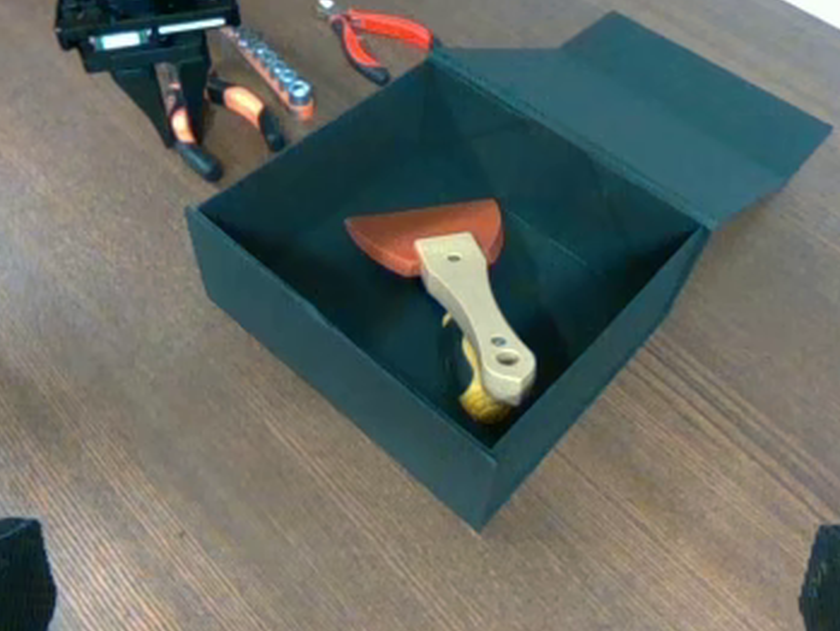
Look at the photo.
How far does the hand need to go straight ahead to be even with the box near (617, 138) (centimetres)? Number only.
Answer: 38.6
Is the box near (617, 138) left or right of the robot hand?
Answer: right
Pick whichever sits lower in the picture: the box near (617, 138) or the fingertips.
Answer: the fingertips
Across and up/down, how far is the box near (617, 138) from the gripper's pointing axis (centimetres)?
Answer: right 11.1, down 4.7
